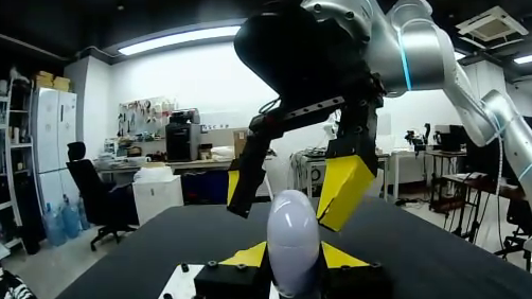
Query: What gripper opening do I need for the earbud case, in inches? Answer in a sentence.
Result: The width of the earbud case is 1.0 in.
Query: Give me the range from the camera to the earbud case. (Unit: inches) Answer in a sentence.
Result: Relative to the camera, the earbud case sits at a depth of 3.8 in.
